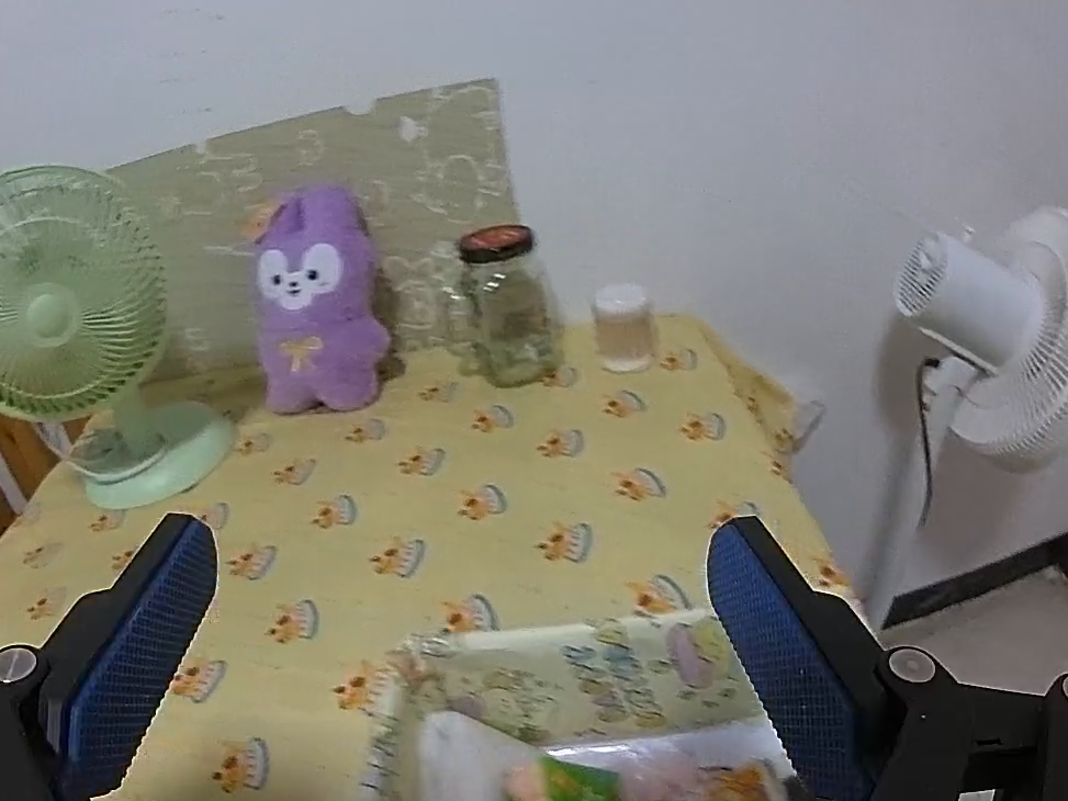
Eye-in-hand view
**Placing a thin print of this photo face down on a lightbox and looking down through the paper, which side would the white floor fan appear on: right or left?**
Left

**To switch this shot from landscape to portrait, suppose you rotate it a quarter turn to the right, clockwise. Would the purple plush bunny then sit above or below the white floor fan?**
Above

